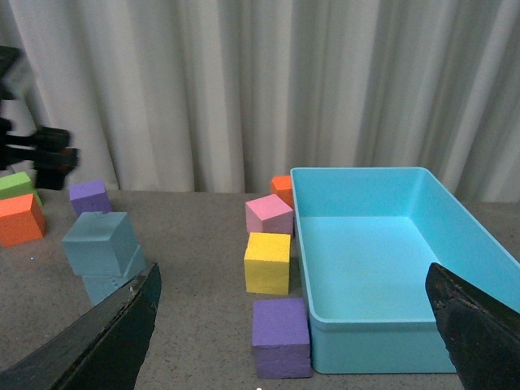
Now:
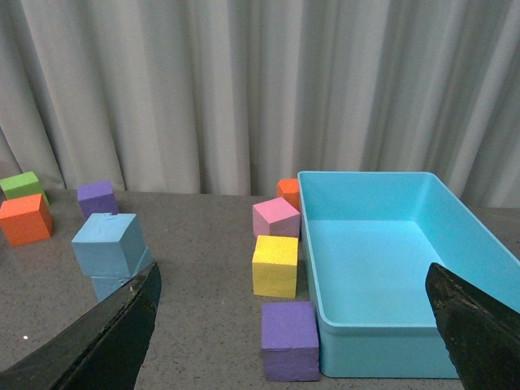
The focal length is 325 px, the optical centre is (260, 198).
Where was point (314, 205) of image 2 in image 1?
[307, 201]
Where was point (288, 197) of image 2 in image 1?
[282, 193]
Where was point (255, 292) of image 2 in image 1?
[248, 290]
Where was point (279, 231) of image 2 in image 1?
[272, 228]
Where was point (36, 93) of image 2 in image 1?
[27, 92]
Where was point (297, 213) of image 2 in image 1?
[290, 210]
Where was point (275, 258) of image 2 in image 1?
[267, 255]
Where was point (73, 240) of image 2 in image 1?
[63, 240]
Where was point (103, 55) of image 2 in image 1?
[93, 53]
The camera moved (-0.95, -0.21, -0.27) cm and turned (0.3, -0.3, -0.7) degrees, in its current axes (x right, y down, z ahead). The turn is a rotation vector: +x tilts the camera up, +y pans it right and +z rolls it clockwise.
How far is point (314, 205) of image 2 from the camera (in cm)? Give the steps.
Match in image 1: (307, 201)
Lens distortion: small
With the camera's turn undone = (307, 201) rotated by (-0.3, 0.3, 0.7) degrees = (309, 203)
Disparity in x = 309 - 314 = -5 px, too small to triangulate
Depth ≈ 61.1 cm
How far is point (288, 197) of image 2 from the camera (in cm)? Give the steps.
Match in image 1: (282, 193)
Lens distortion: small
With the camera's turn undone = (282, 193) rotated by (-0.3, 0.3, 0.7) degrees = (284, 195)
Disparity in x = 284 - 288 = -4 px, too small to triangulate
Depth ≈ 59.2 cm
